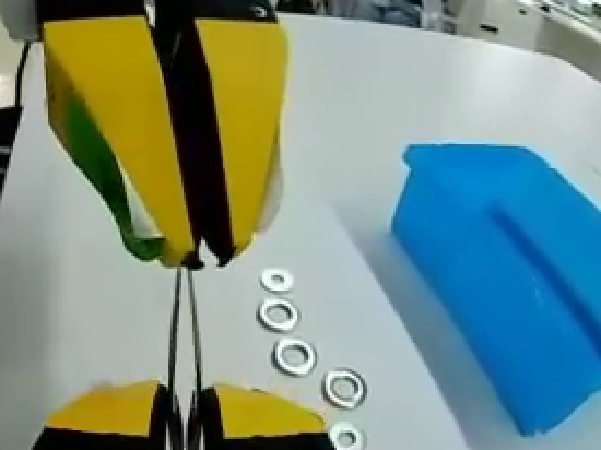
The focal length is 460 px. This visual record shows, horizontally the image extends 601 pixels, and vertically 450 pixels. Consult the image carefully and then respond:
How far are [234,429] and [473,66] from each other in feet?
2.334

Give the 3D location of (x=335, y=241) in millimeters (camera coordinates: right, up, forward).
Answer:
(20, -9, 260)

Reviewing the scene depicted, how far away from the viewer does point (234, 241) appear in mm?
81

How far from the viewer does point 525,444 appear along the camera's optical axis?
0.176 meters

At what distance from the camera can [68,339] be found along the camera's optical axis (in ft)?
0.552

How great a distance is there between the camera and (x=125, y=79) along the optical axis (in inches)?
2.97

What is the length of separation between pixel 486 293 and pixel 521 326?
0.027 m

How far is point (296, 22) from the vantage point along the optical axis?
66.0cm

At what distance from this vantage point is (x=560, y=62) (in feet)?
3.271

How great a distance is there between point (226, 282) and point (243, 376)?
53mm

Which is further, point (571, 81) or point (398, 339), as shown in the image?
point (571, 81)

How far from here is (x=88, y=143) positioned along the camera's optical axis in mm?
77

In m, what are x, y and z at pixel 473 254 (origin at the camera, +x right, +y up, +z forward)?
(0.085, -0.016, 0.215)

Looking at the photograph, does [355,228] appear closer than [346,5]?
Yes

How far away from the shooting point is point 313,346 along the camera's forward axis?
0.654ft

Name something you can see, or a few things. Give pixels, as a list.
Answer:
- thin steel tweezers (182, 339)
- blue container (538, 276)

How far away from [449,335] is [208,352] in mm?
119

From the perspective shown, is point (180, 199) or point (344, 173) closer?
point (180, 199)
